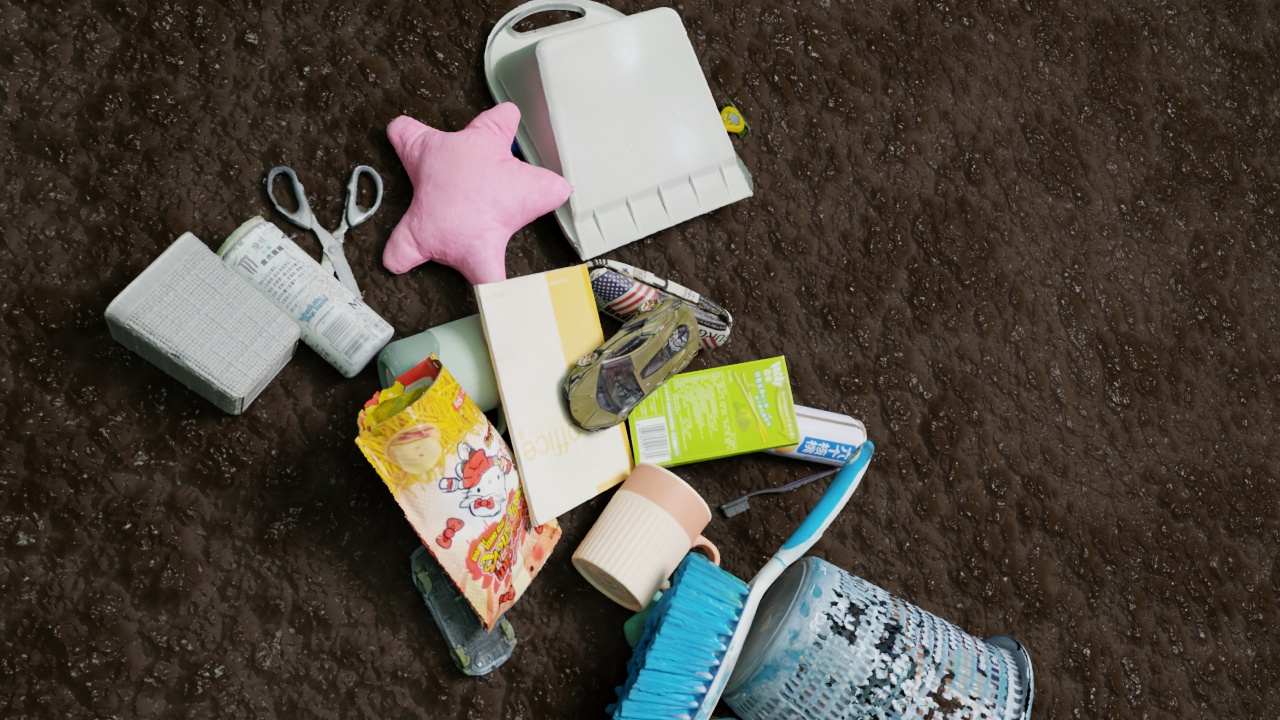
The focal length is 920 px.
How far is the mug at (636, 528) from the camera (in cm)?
81.9
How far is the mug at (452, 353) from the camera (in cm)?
79.8
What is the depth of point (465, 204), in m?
0.807
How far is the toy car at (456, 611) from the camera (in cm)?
77.0
